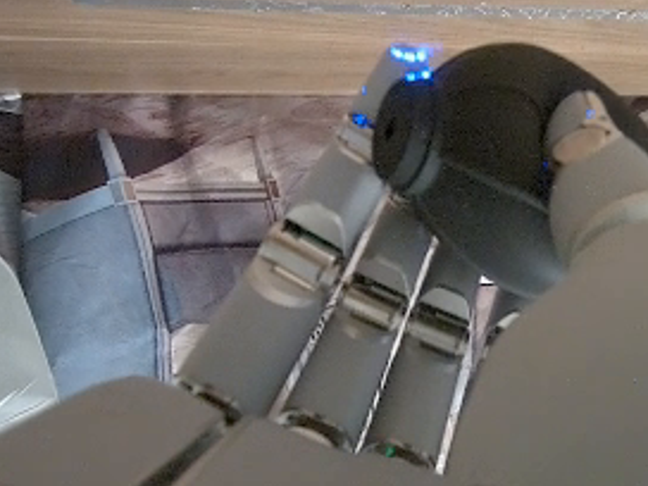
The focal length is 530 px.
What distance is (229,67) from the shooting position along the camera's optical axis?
1.950ft

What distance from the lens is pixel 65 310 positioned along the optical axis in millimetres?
666

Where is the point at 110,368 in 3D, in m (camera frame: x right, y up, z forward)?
(-0.235, -0.138, 0.668)

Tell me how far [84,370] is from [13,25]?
0.329 meters

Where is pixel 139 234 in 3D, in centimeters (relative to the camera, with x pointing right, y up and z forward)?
(-20.6, 0.3, 69.7)

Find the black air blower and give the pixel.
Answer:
(482,151)

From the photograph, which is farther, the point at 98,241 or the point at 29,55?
the point at 98,241

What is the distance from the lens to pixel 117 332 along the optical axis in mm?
673

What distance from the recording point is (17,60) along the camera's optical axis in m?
0.585

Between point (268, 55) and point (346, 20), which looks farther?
point (268, 55)

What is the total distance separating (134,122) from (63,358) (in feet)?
0.853

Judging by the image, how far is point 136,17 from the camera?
480 mm

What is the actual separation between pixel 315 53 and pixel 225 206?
220 mm

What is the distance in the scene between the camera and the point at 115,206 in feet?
2.265

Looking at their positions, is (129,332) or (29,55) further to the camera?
(129,332)

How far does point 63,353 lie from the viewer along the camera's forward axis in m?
0.660

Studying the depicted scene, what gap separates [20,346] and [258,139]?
1.080 ft

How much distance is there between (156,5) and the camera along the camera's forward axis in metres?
0.456
